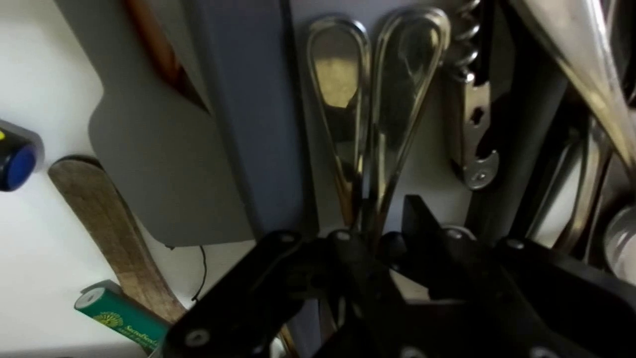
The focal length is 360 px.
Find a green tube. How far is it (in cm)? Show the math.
Pixel: (111, 309)
Edge pixels: (113, 329), (130, 301)
Size in the image = sqrt((130 - 113)**2 + (329 - 301)**2) = 33 px
Physical size ~ 2.1 cm
Depth = focal length * physical size / size in the image = 360 * 2.1 / 33 = 22.9 cm
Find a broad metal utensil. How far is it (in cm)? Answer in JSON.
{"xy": [339, 47], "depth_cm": 12.5}
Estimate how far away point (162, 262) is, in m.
0.218
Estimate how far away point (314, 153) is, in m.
0.165
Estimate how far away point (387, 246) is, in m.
0.184
